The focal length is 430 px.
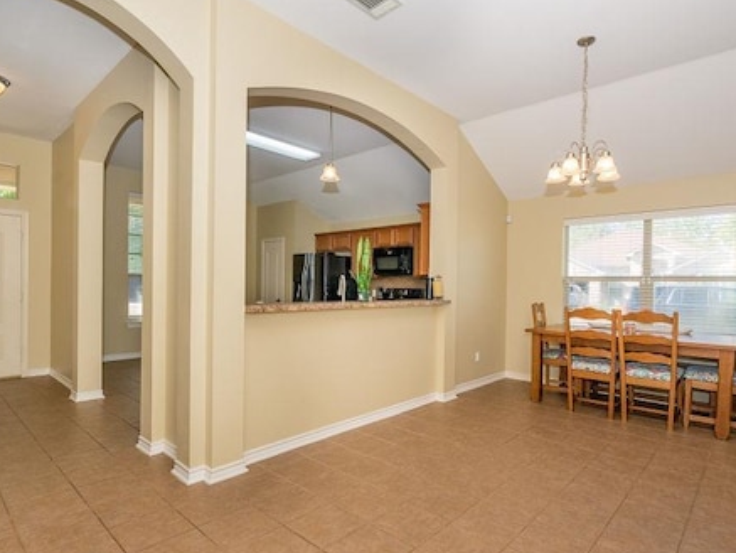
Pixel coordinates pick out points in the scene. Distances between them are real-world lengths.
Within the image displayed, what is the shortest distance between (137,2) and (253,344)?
2.15 m

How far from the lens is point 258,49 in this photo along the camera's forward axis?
3.04 metres

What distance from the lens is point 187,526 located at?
7.41 ft

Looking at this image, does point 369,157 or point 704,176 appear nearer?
point 704,176

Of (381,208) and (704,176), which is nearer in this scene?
(704,176)

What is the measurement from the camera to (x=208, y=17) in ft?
9.39

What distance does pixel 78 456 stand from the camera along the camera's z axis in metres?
3.16

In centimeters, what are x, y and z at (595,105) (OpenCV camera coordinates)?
(223, -166, 421)

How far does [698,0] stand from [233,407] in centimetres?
400

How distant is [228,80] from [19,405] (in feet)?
12.8

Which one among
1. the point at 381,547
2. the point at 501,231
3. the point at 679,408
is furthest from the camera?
the point at 501,231

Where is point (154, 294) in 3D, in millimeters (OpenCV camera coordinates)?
(-1560, 137, 3253)

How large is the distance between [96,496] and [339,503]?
1426mm

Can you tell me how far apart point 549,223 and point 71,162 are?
568cm

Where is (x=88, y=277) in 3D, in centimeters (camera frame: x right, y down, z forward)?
(-290, 2, 465)

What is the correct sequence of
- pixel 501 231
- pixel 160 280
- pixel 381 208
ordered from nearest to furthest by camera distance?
pixel 160 280 → pixel 501 231 → pixel 381 208

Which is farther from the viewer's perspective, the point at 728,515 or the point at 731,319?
the point at 731,319

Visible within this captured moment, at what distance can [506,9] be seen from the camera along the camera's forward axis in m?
2.95

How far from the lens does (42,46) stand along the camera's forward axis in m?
3.68

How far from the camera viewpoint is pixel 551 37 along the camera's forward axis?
3270 millimetres

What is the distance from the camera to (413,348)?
4.38 metres

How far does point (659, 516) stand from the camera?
2.31 meters

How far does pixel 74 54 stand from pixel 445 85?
317 centimetres
